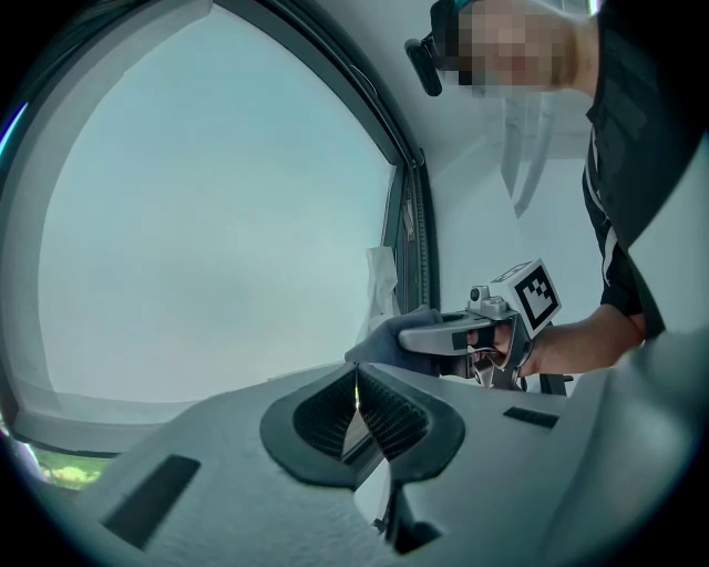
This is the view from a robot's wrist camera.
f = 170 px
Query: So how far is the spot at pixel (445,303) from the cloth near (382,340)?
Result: 0.369 m
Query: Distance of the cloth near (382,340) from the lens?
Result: 0.184 m
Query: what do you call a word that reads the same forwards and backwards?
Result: A palindrome
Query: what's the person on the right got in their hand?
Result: They're holding a handheld gripper device with a marker cube mounted on it.
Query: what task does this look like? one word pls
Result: Cleaning
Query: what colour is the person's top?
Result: The top is mostly black.
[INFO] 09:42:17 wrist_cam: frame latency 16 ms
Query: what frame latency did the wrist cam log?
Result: The logged frame latency was 16 ms.
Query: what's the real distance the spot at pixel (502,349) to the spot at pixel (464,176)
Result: 0.544 m
